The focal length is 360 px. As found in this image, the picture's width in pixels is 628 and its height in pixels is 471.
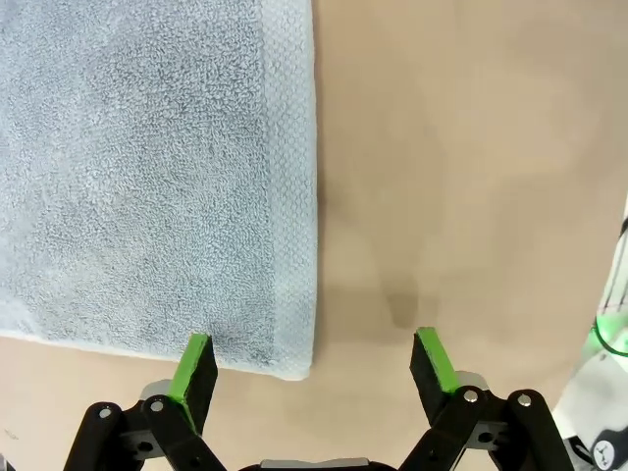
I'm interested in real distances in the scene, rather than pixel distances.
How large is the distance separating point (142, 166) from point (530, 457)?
16.1 centimetres

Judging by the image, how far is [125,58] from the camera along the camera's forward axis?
109mm

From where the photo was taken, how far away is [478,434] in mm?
88

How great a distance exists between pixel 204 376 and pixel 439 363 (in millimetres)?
82

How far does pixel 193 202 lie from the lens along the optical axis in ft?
0.436

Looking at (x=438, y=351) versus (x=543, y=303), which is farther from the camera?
(x=543, y=303)

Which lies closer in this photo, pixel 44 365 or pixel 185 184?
pixel 185 184

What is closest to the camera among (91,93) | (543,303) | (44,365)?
(91,93)

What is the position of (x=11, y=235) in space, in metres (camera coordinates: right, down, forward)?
(-0.161, -0.004, 0.140)

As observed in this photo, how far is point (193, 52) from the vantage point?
0.110 metres

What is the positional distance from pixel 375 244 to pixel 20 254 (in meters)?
0.182

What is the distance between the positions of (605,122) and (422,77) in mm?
90

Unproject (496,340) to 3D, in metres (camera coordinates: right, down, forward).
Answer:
(0.090, 0.049, 0.155)

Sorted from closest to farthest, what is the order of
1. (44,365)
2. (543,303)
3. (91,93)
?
(91,93) → (543,303) → (44,365)

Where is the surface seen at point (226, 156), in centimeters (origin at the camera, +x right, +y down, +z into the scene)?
(-3.2, -3.1, 12.5)

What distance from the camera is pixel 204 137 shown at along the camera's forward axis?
0.400ft

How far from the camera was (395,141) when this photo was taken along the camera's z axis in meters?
0.121

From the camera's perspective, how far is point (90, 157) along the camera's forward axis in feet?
0.410

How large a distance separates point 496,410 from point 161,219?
139 mm

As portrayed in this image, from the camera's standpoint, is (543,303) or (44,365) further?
(44,365)

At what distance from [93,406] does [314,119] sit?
0.118 m

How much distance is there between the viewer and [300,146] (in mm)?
123

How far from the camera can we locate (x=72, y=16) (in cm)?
10.0
